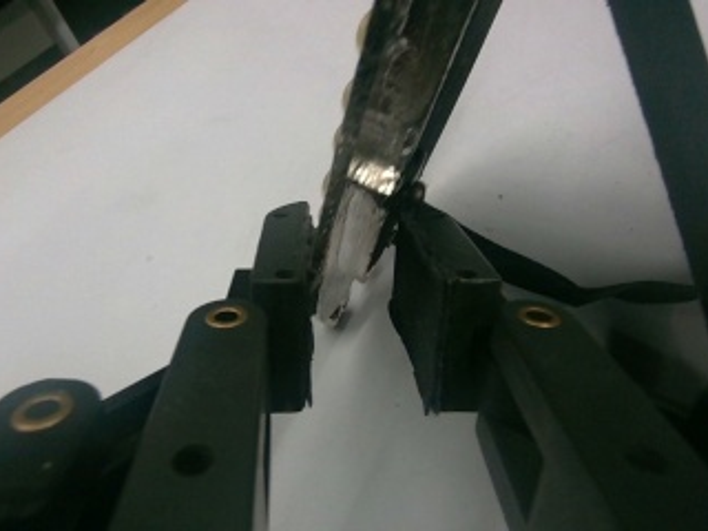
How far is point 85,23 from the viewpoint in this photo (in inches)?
66.04

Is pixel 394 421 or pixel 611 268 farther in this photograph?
pixel 611 268

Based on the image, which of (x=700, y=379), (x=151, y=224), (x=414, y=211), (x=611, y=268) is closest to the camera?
(x=414, y=211)

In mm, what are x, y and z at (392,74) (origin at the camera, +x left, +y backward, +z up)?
(-6, -82, 32)

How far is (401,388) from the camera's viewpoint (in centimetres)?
14.2

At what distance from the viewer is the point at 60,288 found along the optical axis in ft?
0.619

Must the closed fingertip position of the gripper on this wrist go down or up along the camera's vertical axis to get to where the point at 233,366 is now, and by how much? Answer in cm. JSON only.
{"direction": "down", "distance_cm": 1.8}

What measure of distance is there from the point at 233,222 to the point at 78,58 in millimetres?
300

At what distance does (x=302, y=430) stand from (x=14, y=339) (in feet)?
0.402

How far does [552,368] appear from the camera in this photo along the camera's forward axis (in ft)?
0.217

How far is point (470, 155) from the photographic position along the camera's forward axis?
0.202 meters

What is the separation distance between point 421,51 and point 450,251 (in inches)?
1.37

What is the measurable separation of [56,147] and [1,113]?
0.444ft

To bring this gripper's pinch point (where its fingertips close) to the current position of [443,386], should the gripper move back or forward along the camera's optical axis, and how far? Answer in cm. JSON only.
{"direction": "back", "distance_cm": 2.1}

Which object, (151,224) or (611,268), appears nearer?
(611,268)

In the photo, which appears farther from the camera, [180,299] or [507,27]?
[507,27]

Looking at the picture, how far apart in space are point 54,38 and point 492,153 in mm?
1961

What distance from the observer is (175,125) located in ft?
0.832

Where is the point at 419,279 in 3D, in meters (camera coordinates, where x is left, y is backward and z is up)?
(-0.012, -0.093, -0.003)

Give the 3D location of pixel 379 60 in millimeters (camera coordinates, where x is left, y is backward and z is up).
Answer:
(-4, -81, 34)

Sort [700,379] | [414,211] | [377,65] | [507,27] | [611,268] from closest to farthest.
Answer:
[377,65] < [414,211] < [700,379] < [611,268] < [507,27]

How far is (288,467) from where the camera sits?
0.132m

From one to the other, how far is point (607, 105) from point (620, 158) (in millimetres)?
35

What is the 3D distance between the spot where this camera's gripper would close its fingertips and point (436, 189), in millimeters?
95

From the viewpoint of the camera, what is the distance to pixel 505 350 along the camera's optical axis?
74 millimetres

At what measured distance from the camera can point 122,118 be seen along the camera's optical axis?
0.881 feet

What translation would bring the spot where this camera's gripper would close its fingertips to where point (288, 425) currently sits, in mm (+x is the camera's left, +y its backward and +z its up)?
(17, -32, -52)
